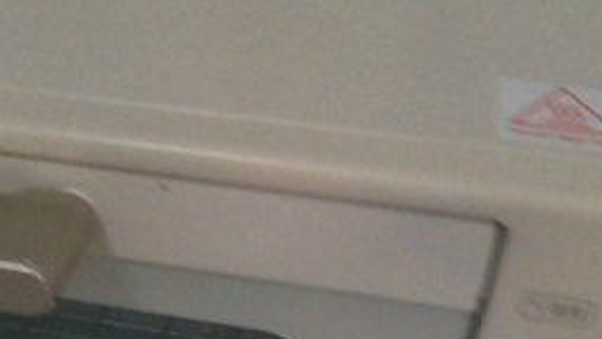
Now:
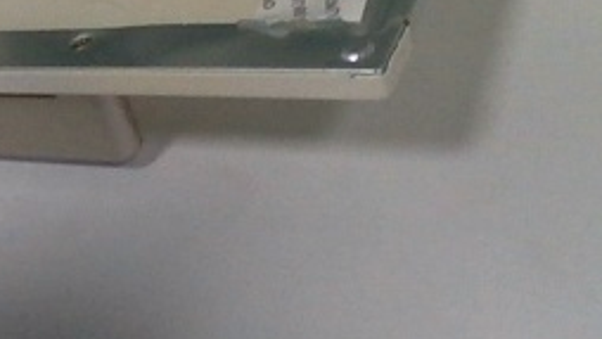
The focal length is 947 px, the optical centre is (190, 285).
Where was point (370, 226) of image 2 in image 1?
out of view
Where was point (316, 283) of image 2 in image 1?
out of view
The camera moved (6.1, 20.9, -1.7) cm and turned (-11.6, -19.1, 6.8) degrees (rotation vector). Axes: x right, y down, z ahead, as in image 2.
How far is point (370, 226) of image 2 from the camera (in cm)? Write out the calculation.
Match in image 1: out of view, so can't triangulate
Depth by eye ≈ 24.2 cm
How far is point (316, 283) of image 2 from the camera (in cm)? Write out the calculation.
Match in image 1: out of view, so can't triangulate
Depth by eye ≈ 23.7 cm
